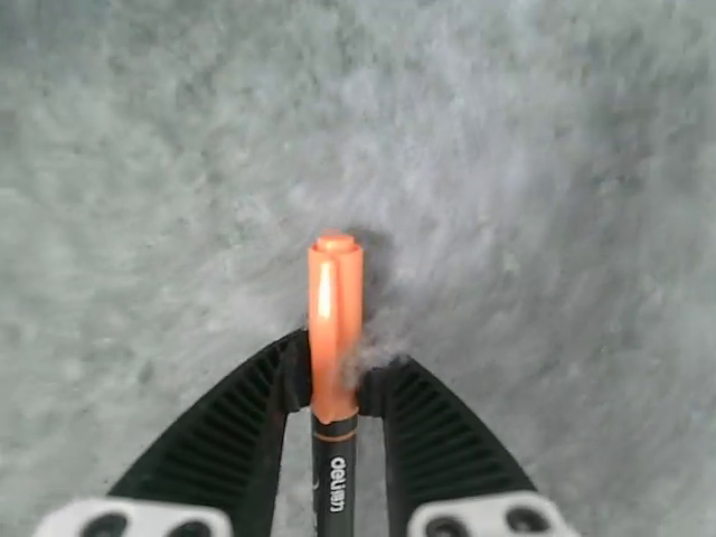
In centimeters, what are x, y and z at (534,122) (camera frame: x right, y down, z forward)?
(4.0, -3.6, 12.3)

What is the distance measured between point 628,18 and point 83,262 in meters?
0.139

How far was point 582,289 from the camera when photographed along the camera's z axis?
140 mm

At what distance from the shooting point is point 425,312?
0.444 feet

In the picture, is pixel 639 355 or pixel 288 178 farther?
pixel 639 355

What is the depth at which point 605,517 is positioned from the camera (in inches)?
6.70

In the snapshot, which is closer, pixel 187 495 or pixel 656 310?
pixel 187 495

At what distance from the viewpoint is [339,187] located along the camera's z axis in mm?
121

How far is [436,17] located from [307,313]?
76mm

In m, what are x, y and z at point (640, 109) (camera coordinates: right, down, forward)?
(0.067, -0.040, 0.126)

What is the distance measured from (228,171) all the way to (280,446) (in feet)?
0.203

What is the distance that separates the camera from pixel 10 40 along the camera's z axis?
0.329ft

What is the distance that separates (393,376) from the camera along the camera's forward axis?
11.5cm

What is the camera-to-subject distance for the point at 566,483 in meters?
0.163

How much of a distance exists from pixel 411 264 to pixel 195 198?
5.5cm

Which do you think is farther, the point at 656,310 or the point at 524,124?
the point at 656,310

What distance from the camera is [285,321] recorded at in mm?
130
